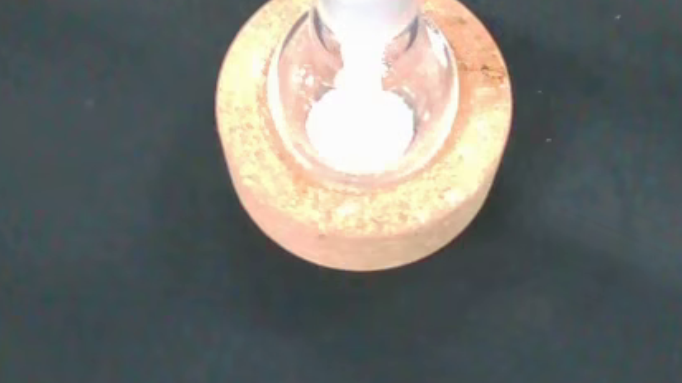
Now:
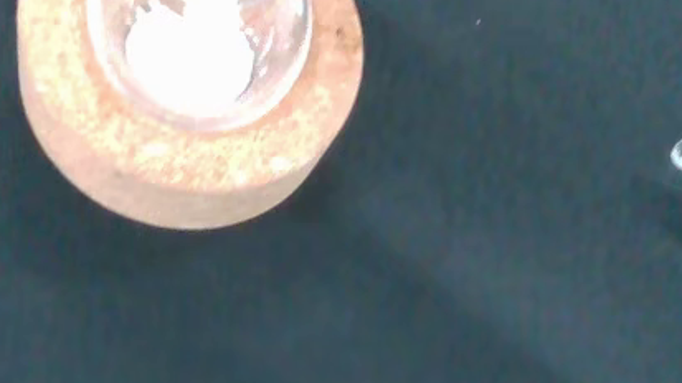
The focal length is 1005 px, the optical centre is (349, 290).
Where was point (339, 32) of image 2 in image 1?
[484, 68]
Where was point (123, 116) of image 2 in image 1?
[315, 188]
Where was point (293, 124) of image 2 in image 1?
[459, 159]
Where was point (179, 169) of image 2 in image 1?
[369, 220]
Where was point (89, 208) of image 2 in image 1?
[307, 268]
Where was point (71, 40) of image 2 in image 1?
[263, 137]
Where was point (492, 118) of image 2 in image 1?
[650, 101]
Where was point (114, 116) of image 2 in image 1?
[309, 190]
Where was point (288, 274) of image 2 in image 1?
[486, 287]
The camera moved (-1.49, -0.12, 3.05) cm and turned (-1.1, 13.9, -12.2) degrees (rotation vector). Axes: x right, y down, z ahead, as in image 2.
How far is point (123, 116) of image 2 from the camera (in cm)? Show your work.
In image 1: (315, 188)
Lens distortion: small
Without the rotation = (315, 188) rotated by (1.1, -13.9, 12.2) degrees = (91, 133)
Parallax in x = 91 - 123 = -32 px
Pixels from centre = 91 - 349 = -258 px
Depth = (focal length * move right - pixels from centre * move ahead) / parallax = (1005 * (-1.49) - (-258) * 3.05) / (-32) = (-1497.45 - (-786.9)) / (-32) = -710.55 / (-32) = 22.2 cm
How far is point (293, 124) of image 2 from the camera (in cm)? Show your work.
In image 1: (459, 159)
Lens distortion: small
Without the rotation = (459, 159) rotated by (1.1, -13.9, 12.2) degrees = (243, 140)
Parallax in x = 243 - 293 = -50 px
Pixels from centre = 243 - 349 = -106 px
Depth = (focal length * move right - pixels from centre * move ahead) / parallax = (1005 * (-1.49) - (-106) * 3.05) / (-50) = (-1497.45 - (-323.3)) / (-50) = -1174.15 / (-50) = 23.5 cm
